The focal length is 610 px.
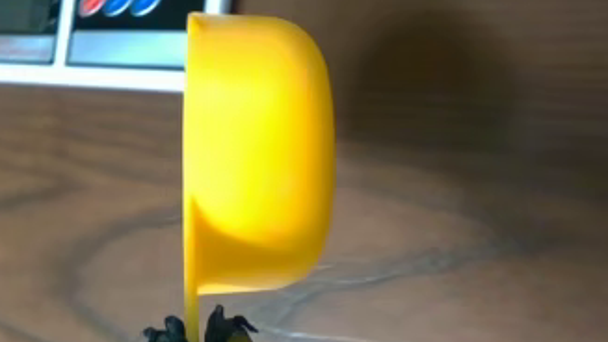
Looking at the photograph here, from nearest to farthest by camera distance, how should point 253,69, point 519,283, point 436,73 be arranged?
point 253,69 < point 519,283 < point 436,73

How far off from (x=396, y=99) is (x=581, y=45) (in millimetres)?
64

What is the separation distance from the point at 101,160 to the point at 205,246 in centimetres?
17.6

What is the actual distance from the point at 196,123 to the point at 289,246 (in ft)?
0.09

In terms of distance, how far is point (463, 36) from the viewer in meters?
0.24

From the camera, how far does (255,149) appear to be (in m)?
0.11

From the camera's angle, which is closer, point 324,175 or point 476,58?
point 324,175

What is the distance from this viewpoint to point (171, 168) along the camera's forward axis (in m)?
0.26

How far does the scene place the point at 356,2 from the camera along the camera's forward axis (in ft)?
0.84

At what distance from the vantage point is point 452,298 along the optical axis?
0.744 ft

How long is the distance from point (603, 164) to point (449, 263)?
0.197ft

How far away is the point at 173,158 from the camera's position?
25.9cm

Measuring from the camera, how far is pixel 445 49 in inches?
9.66

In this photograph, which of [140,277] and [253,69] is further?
[140,277]

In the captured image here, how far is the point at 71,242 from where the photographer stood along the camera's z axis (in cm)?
26.0

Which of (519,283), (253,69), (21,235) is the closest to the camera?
(253,69)

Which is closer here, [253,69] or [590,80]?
[253,69]

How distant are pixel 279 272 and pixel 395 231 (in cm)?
12.7

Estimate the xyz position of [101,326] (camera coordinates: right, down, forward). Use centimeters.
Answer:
(-8.7, 6.7, 25.0)

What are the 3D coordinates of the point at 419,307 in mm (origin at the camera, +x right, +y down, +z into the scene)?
(40, 49, 228)

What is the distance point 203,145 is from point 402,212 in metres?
0.14

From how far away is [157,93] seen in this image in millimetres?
267

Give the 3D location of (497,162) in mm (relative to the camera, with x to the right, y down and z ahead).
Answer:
(67, -3, 233)
